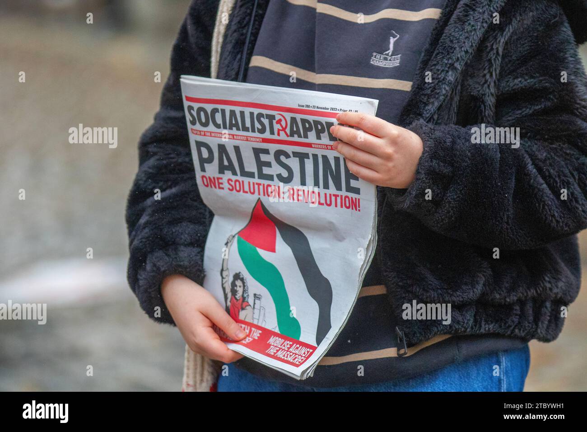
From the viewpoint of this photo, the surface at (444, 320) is 1.211 meters away.
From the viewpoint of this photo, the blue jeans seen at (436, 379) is 1.243 meters away.
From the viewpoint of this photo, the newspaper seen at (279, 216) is 1.268 meters away.
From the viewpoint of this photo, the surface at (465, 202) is 1.190 meters away.
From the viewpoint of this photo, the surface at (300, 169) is 1.234 meters away.
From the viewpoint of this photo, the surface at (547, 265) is 1.254 meters away.
